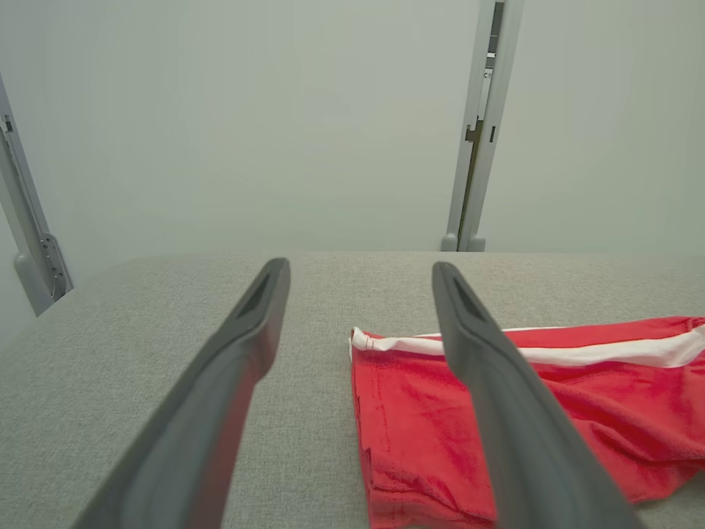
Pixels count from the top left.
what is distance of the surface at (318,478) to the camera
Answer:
about 0.228 meters
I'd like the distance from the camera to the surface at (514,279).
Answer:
about 0.444 meters
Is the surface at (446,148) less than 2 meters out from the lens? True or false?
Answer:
true
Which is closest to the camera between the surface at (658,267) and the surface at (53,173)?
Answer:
the surface at (658,267)
